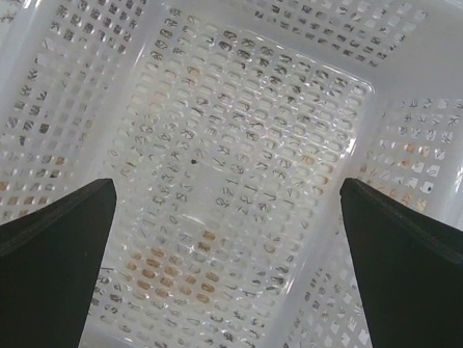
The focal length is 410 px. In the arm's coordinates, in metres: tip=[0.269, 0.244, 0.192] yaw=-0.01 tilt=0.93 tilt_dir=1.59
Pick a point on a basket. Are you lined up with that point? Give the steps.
Basket: pixel (216, 52)
Going straight down, the gripper lands at: (238, 173)
Gap right in the image ≈ -0.018 m
Gap up in the image ≈ 0.097 m
Image right, in the arm's axes = (cos(yaw), sin(yaw)) = (cos(-0.01), sin(-0.01)) = (1.000, -0.010)
Image up, in the arm's axes = (-sin(yaw), cos(yaw)) = (0.010, 1.000)
Move = gap right × image right + gap up × image up = -0.018 × (1.000, -0.010) + 0.097 × (0.010, 1.000) = (-0.017, 0.097) m
Goal = tip + move = (0.269, 0.244) + (-0.017, 0.097) = (0.252, 0.341) m
Distance to move = √((-0.017)² + 0.097²) = 0.098 m
Lined up (within 0.02 m)? 0.098 ≥ 0.02, so no
